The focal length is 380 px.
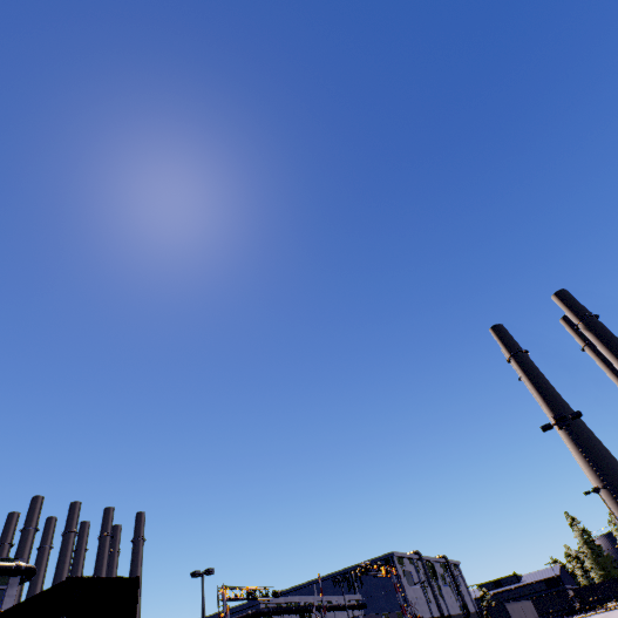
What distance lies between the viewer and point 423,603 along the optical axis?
7575cm

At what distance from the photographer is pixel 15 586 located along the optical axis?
3463 centimetres

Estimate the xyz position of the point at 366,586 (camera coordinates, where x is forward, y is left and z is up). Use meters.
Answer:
(75.53, -11.00, -56.02)

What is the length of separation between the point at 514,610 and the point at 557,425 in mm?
47173

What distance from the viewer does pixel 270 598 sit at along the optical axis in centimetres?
3974

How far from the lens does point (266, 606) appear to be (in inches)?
2194

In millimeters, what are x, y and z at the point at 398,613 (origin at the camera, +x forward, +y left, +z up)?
(69091, -15821, -55984)

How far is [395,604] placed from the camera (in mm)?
71351

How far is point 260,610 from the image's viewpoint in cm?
5335

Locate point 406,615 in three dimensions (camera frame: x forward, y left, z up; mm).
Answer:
(41715, -10446, -33883)

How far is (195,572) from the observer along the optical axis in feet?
108

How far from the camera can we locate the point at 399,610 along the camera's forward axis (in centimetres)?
7062

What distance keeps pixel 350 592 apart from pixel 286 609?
2617cm

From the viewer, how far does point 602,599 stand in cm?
8271

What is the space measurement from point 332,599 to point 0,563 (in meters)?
55.3
